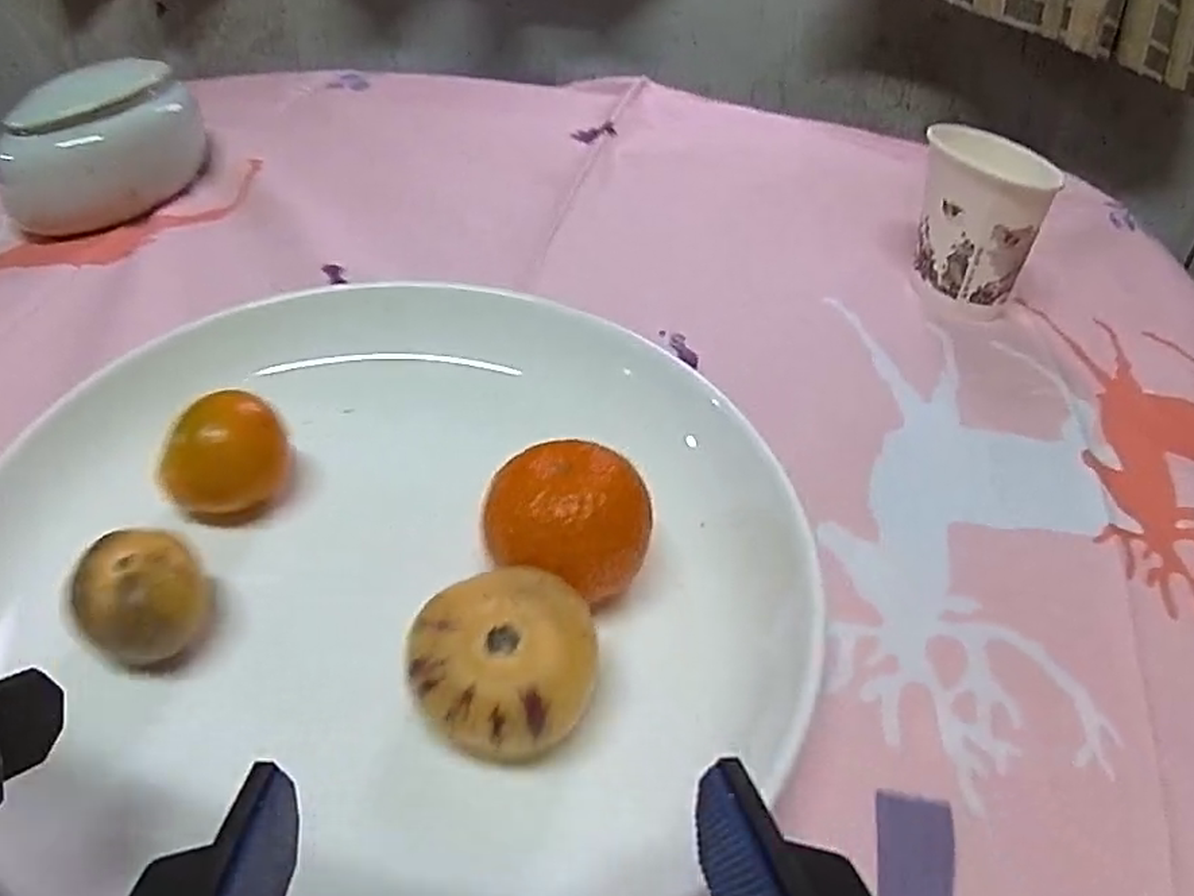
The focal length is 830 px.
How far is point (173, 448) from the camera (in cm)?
24.2
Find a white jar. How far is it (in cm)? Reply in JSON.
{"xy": [104, 141], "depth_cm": 38.9}
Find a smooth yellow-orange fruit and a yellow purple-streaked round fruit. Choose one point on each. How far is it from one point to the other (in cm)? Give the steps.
Smooth yellow-orange fruit: at (224, 463), depth ≈ 23.9 cm
Yellow purple-streaked round fruit: at (501, 652), depth ≈ 18.8 cm
Gap in the image plane ≈ 9.8 cm
Depth gap = 23.9 − 18.8 = 5.1 cm
Distance = √(gap in the image plane² + depth gap²) = √(9.8² + 5.1²) = 11.0 cm
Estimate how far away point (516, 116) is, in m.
0.500
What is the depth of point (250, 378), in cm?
29.1
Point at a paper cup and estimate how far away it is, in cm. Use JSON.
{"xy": [988, 189], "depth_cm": 29.9}
